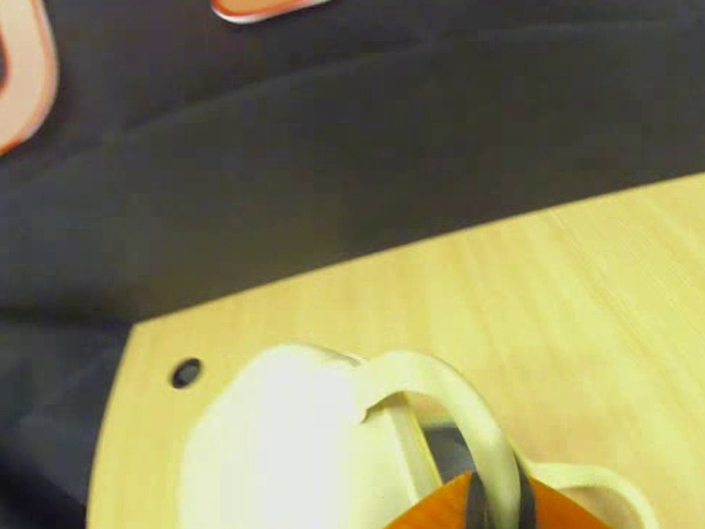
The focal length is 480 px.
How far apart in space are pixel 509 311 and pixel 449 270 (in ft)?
0.386

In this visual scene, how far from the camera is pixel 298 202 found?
58.3cm

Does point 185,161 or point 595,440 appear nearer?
point 595,440

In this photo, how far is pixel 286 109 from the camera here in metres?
0.491

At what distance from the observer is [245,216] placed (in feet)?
1.948

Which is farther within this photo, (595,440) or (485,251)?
(485,251)

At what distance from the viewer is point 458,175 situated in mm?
558

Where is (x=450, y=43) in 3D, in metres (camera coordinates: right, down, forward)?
(0.086, -0.265, 0.436)

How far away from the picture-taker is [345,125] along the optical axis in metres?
0.502

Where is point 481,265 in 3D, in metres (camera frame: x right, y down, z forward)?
(0.160, 0.002, 0.568)

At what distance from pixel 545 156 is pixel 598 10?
0.728 feet

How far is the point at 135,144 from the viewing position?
1.653 ft

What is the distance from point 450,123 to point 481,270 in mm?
207

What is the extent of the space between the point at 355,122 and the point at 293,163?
0.093 meters

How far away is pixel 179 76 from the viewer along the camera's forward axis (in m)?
0.451

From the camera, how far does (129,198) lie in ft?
1.830
